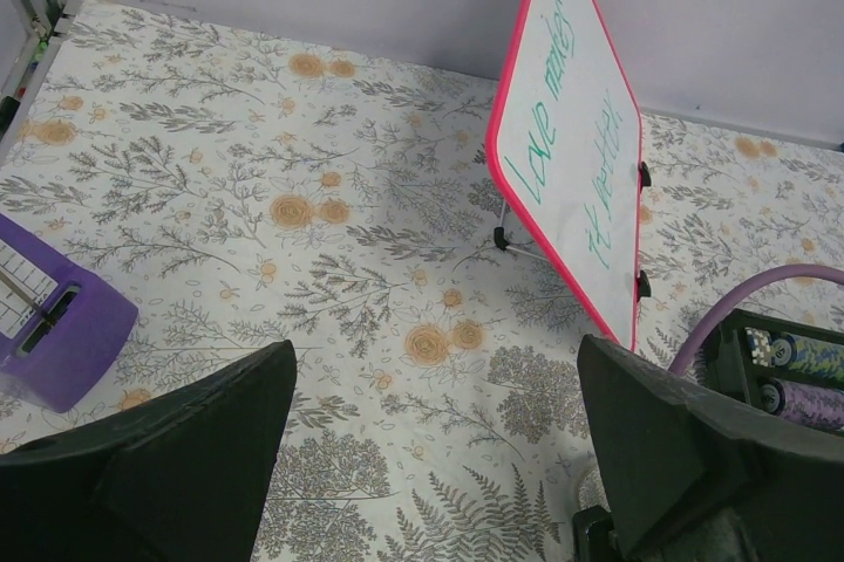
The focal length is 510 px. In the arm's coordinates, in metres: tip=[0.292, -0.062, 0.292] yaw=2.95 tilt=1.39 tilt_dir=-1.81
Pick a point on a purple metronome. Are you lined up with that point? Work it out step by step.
Purple metronome: at (38, 319)
Going straight down, the gripper lands at: (348, 482)
Error right in the image ~ -0.209 m
Error up in the image ~ 0.080 m
Image right, in the arm's axes = (cos(yaw), sin(yaw)) = (cos(2.95), sin(2.95)) = (-0.982, 0.190)
Image up, in the arm's axes = (-sin(yaw), cos(yaw)) = (-0.190, -0.982)
Move = error right * image right + error up * image up = -0.209 * (-0.982, 0.190) + 0.080 * (-0.190, -0.982) = (0.190, -0.118) m
New position = tip + move = (0.292, -0.062) + (0.190, -0.118) = (0.482, -0.180) m
Length of the move = sqrt(0.190**2 + (-0.118)**2) = 0.224 m
Lined up (within 0.02 m)? 0.224 >= 0.02, so no
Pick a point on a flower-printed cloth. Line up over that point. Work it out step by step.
Flower-printed cloth: at (245, 169)
Going straight down, the gripper lands at: (348, 482)
Error right in the image ~ -0.125 m
Error up in the image ~ 0.282 m
Image right, in the arm's axes = (cos(yaw), sin(yaw)) = (cos(2.95), sin(2.95)) = (-0.982, 0.190)
Image up, in the arm's axes = (-sin(yaw), cos(yaw)) = (-0.190, -0.982)
Move = error right * image right + error up * image up = -0.125 * (-0.982, 0.190) + 0.282 * (-0.190, -0.982) = (0.069, -0.301) m
New position = tip + move = (0.292, -0.062) + (0.069, -0.301) = (0.361, -0.363) m
Length of the move = sqrt(0.069**2 + (-0.301)**2) = 0.309 m
Lined up already (within 0.02 m)? 0.309 >= 0.02, so no
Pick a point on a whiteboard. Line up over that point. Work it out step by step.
Whiteboard: at (563, 137)
Going straight down, the gripper lands at: (348, 482)
Error right in the image ~ 0.134 m
Error up in the image ~ 0.241 m
Image right, in the arm's axes = (cos(yaw), sin(yaw)) = (cos(2.95), sin(2.95)) = (-0.982, 0.190)
Image up, in the arm's axes = (-sin(yaw), cos(yaw)) = (-0.190, -0.982)
Move = error right * image right + error up * image up = 0.134 * (-0.982, 0.190) + 0.241 * (-0.190, -0.982) = (-0.177, -0.211) m
New position = tip + move = (0.292, -0.062) + (-0.177, -0.211) = (0.115, -0.273) m
Length of the move = sqrt((-0.177)**2 + (-0.211)**2) = 0.275 m
Lined up already (within 0.02 m)? 0.275 >= 0.02, so no
